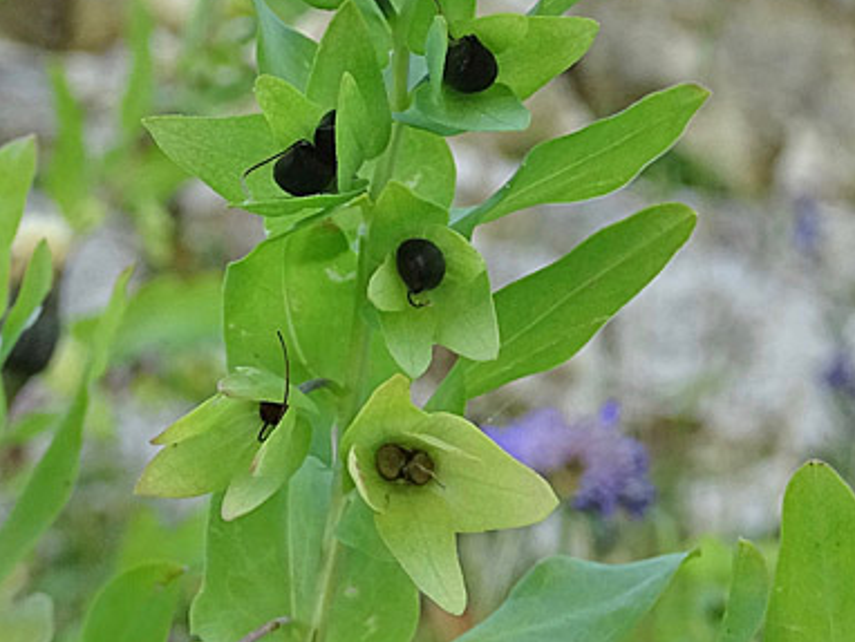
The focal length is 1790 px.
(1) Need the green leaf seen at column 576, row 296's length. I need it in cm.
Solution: 2.6 centimetres
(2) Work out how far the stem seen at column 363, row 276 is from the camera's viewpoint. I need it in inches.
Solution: 5.9 inches
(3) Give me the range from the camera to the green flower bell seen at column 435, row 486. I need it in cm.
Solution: 14.5 centimetres
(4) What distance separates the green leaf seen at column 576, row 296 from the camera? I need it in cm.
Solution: 15.4 centimetres
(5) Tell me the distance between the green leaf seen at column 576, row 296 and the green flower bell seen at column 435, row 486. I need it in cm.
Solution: 2.1 centimetres
